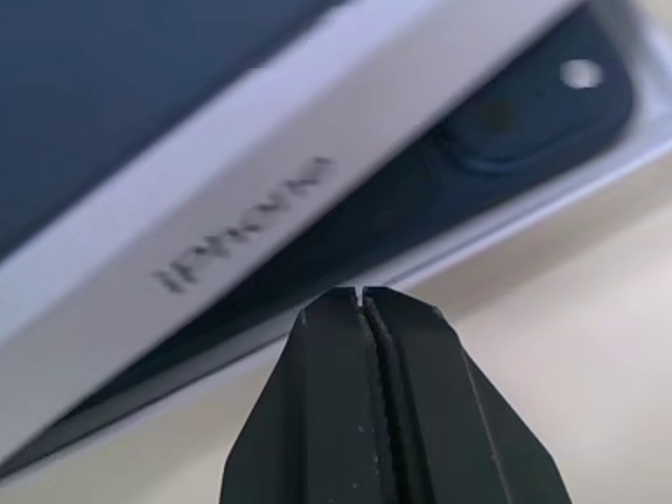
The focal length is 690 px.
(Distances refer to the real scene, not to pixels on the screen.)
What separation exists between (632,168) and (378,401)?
0.089 meters

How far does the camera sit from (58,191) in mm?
92

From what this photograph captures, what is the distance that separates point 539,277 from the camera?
145 millimetres

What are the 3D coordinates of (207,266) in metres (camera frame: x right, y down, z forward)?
(-0.019, 0.002, 0.101)

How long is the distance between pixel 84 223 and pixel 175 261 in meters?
0.014

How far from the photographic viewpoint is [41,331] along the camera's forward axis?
0.291ft

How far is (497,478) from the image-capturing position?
0.202ft

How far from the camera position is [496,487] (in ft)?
0.199

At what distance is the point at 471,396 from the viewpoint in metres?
0.069

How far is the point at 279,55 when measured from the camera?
9.4 centimetres

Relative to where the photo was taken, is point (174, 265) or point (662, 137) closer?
point (174, 265)

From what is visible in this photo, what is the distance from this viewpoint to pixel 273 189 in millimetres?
99

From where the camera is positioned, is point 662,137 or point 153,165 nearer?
point 153,165

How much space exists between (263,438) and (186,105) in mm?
49

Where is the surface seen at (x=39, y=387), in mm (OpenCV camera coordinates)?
(-43, 19, 96)

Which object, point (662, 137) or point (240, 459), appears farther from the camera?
point (662, 137)

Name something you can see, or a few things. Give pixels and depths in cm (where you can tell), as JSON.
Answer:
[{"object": "white box", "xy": [657, 133], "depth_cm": 13.5}, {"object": "phone", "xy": [518, 126]}]

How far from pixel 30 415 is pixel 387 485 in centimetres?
6.2
